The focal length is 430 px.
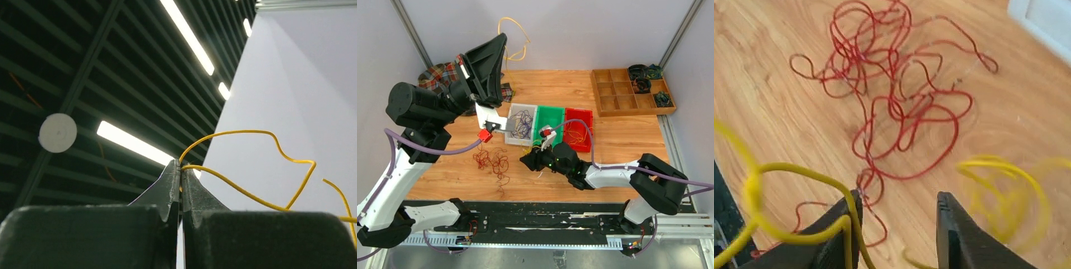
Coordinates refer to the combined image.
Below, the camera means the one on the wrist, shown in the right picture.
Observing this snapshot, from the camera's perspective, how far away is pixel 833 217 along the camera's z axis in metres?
0.117

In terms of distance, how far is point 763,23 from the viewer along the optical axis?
1.470ft

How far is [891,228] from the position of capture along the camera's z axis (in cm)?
27.4

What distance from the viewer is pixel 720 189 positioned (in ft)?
1.333

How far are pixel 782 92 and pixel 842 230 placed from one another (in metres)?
0.300

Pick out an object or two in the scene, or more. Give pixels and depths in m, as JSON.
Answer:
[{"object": "table", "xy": [897, 101], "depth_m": 0.312}]

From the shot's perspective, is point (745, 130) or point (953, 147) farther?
point (745, 130)

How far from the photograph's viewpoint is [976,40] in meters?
0.297

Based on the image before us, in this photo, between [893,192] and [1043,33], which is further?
[893,192]

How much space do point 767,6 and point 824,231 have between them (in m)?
0.400

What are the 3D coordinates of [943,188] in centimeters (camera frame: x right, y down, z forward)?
(3.2, 3.3, 26.6)

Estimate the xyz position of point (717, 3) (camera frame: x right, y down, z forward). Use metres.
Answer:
(-0.205, -0.153, 0.516)

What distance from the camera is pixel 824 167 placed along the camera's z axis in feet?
1.070

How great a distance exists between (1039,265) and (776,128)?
24.6 cm

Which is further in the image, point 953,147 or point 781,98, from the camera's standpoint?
point 781,98

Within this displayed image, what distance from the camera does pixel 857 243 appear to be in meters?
0.127

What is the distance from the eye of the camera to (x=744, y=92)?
1.371 feet

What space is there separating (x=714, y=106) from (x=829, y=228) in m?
0.372
